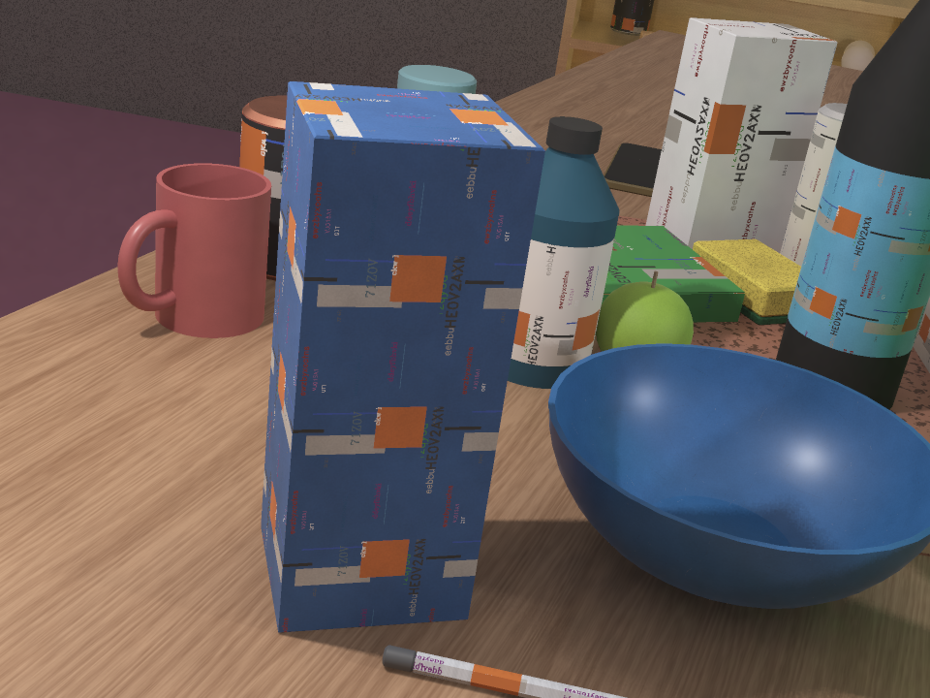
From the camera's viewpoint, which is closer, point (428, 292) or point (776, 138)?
point (428, 292)

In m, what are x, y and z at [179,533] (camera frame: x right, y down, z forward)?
(-0.125, 0.081, 0.493)

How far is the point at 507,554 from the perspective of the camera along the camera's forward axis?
51.1 centimetres

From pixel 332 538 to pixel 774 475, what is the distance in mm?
255

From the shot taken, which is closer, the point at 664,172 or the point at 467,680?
the point at 467,680

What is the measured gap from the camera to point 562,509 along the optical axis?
21.67 inches

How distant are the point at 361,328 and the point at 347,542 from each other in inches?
3.60

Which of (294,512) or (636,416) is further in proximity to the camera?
(636,416)

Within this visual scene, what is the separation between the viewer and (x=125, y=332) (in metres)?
0.660

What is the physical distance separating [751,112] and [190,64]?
2.626 m

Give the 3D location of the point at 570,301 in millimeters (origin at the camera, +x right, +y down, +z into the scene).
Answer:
(60, -27, 641)

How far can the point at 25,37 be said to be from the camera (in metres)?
3.247

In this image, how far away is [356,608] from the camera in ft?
1.468

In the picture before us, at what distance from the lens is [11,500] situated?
499mm

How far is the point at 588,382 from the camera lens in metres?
0.560

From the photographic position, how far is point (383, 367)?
40.1cm

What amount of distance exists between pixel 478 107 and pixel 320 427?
0.132 meters
